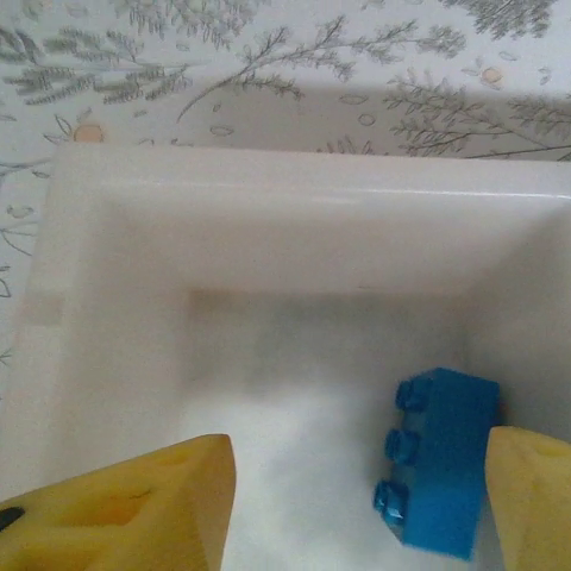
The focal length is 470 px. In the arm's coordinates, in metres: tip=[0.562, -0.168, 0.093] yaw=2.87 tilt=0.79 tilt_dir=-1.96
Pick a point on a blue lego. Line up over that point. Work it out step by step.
Blue lego: pixel (427, 502)
Going straight down, the gripper lands at: (337, 452)
Gap right in the picture ≈ 0.022 m
Gap up in the picture ≈ -0.012 m
Picture right, in the arm's axes = (cos(yaw), sin(yaw)) = (cos(2.87), sin(2.87)) = (-0.963, 0.268)
Picture up, in the arm's axes = (-sin(yaw), cos(yaw)) = (-0.268, -0.963)
Move = gap right × picture right + gap up × picture up = 0.022 × (-0.963, 0.268) + (-0.012) × (-0.268, -0.963) = (-0.018, 0.017) m
Target = tip + move = (0.562, -0.168) + (-0.018, 0.017) = (0.544, -0.151) m
Distance to move = √((-0.018)² + 0.017²) = 0.025 m
Lined up before the move (within 0.02 m)? 0.025 ≥ 0.02, so no
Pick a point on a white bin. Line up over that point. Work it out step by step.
White bin: pixel (245, 294)
Going straight down, the gripper lands at: (337, 452)
Gap right in the picture ≈ -0.033 m
Gap up in the picture ≈ 0.054 m
Picture right, in the arm's axes = (cos(yaw), sin(yaw)) = (cos(2.87), sin(2.87)) = (-0.963, 0.268)
Picture up, in the arm's axes = (-sin(yaw), cos(yaw)) = (-0.268, -0.963)
Move = gap right × picture right + gap up × picture up = -0.033 × (-0.963, 0.268) + 0.054 × (-0.268, -0.963) = (0.017, -0.061) m
Target = tip + move = (0.562, -0.168) + (0.017, -0.061) = (0.579, -0.229) m
Distance to move = √(0.017² + (-0.061)²) = 0.063 m
Lined up before the move (within 0.02 m)? 0.063 ≥ 0.02, so no
